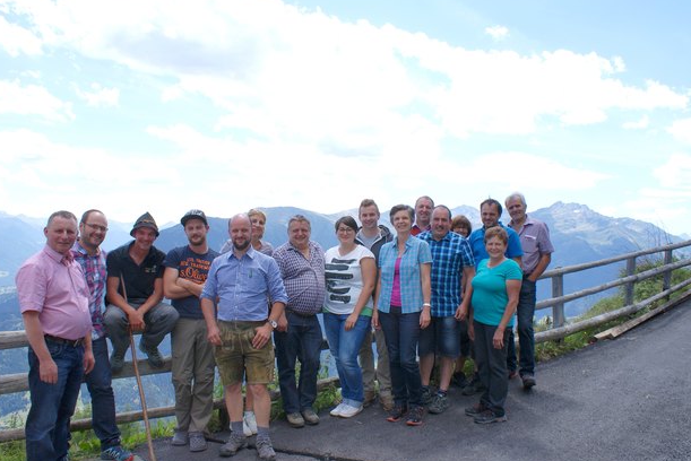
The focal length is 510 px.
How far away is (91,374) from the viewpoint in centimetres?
449

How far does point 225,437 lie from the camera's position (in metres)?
5.11

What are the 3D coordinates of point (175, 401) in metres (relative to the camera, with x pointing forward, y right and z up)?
(4.94, -1.65, -1.67)

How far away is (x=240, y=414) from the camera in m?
4.80

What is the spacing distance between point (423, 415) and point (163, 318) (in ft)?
9.27

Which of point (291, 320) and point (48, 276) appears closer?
point (48, 276)

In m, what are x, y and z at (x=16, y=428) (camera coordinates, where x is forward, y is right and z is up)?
(4.66, -3.01, -1.82)

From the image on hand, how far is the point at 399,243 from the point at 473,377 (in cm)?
199

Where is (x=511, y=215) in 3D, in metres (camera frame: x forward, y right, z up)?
(6.14, 2.02, 0.18)

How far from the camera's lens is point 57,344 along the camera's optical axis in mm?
3943

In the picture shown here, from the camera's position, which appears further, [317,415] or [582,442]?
[317,415]

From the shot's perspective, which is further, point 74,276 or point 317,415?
point 317,415

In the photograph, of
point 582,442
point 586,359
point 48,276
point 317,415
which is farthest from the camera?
point 586,359

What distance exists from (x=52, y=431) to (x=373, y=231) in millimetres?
3510

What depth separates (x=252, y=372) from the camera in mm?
4693

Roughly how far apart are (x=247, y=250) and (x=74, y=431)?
91.9 inches

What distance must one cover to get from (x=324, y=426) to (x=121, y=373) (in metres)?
2.08

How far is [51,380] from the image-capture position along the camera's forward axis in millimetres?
3819

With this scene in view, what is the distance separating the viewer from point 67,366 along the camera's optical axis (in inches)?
158

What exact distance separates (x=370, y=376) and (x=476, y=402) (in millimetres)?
1212

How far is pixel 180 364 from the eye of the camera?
4.91 metres

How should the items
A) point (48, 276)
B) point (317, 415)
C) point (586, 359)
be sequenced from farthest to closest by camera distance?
point (586, 359) > point (317, 415) > point (48, 276)

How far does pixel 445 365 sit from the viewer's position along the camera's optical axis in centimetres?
555
